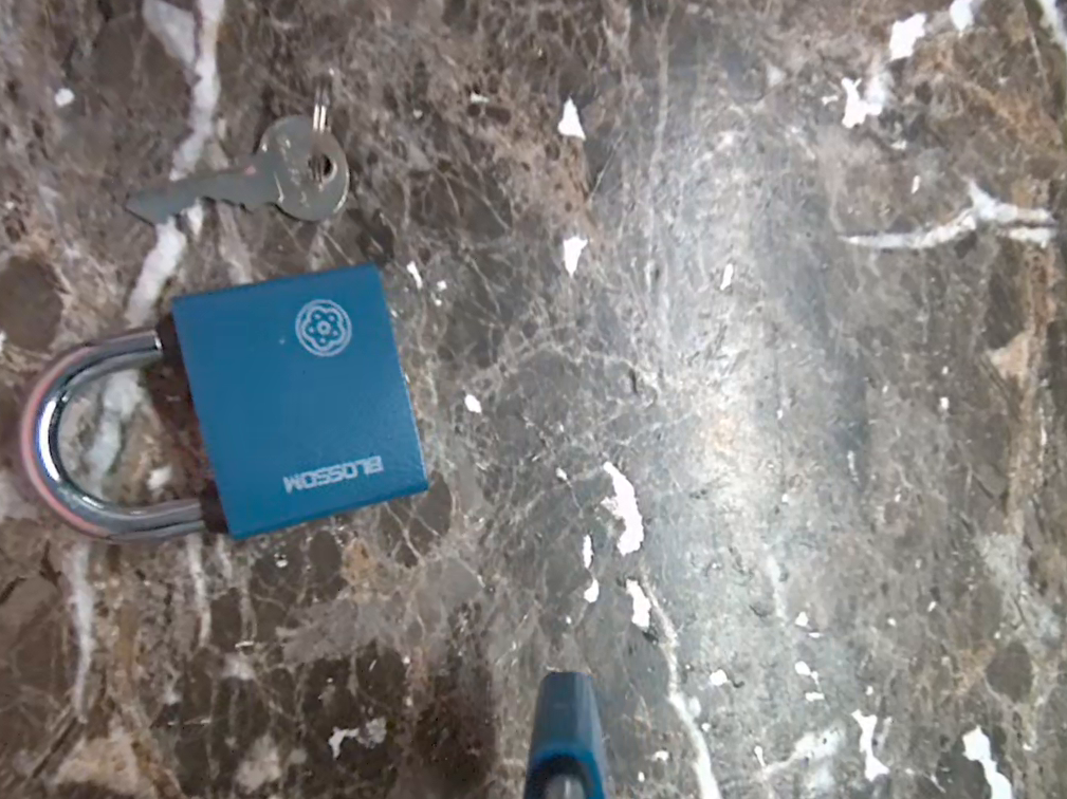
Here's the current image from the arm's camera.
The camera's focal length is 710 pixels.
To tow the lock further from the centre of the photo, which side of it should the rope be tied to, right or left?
left
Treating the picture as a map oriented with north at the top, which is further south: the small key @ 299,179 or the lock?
the lock
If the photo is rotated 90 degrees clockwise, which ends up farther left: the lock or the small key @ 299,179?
the lock
